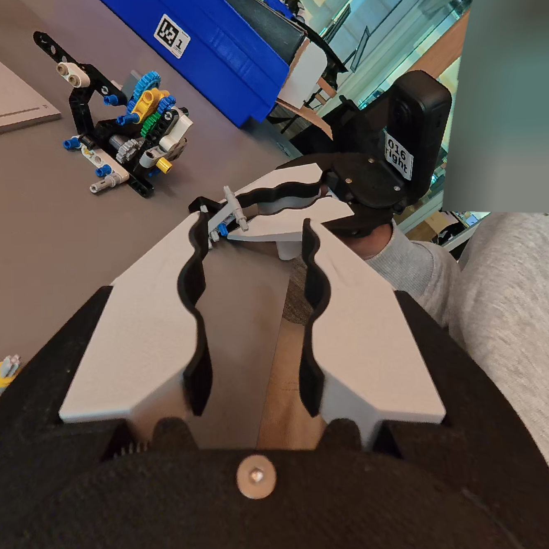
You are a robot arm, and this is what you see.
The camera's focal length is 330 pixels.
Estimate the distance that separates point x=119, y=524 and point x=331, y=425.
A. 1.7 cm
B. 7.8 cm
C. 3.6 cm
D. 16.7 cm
C. 3.6 cm
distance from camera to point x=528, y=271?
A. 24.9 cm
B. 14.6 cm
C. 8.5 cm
A. 24.9 cm
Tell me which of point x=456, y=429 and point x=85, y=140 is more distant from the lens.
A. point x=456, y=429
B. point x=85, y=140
B. point x=85, y=140
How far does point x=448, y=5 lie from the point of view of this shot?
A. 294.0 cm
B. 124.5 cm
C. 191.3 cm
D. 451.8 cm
D. 451.8 cm
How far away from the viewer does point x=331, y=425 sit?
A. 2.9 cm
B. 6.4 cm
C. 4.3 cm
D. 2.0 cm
B. 6.4 cm
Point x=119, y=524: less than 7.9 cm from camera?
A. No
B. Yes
B. Yes
